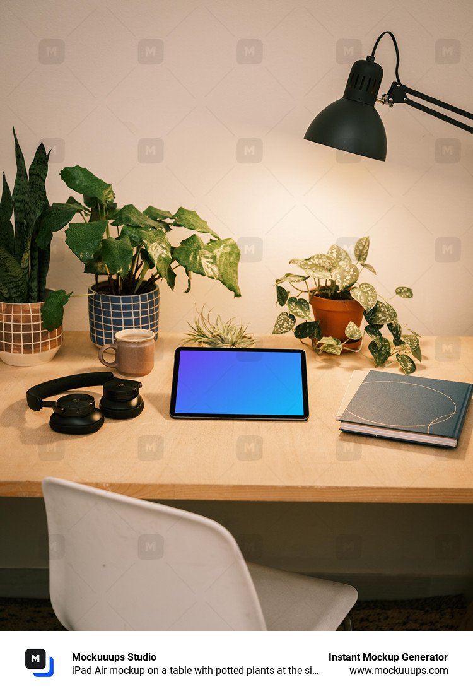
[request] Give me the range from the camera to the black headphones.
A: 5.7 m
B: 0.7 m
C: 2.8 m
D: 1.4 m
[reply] D
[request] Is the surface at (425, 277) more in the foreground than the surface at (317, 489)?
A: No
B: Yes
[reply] A
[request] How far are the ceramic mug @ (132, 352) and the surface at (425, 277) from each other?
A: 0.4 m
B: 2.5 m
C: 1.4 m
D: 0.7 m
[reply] D
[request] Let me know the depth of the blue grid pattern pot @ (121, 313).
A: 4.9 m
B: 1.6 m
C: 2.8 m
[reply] B
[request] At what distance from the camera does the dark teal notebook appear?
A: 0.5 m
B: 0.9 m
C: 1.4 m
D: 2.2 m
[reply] C
